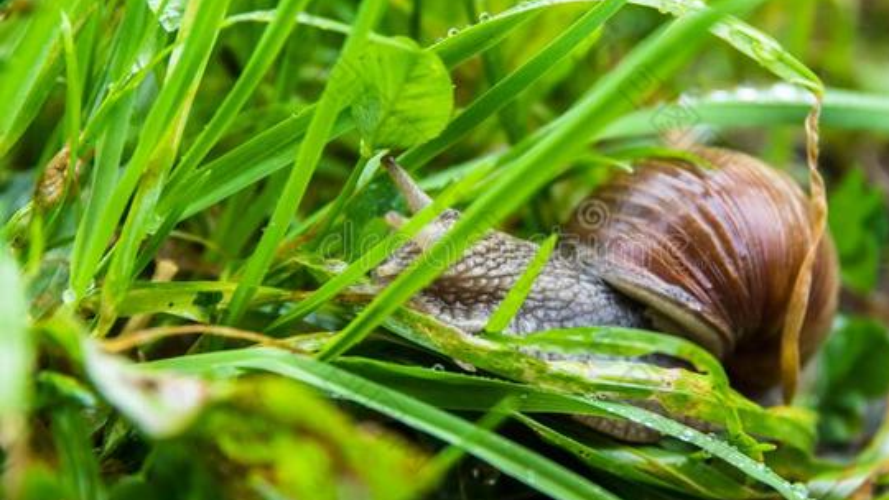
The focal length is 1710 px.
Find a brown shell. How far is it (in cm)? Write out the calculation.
Pixel: (712, 254)
Endpoints: (600, 188), (827, 326)
Span in pixels = √((827 - 600)² + (326 - 188)²) = 266 px
Physical span ≈ 3.9 cm
Depth = focal length × physical span / span in pixels = 1710 × 3.9 / 266 = 25.1 cm
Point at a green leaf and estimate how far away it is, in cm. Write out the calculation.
Pixel: (307, 456)
Endpoints: (201, 420), (422, 492)
Span in pixels = √((422 - 201)² + (492 - 420)²) = 232 px
Physical span ≈ 2.4 cm
Depth = focal length × physical span / span in pixels = 1710 × 2.4 / 232 = 17.7 cm
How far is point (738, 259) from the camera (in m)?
0.250
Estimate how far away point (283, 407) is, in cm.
17.1
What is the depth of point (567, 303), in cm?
24.5
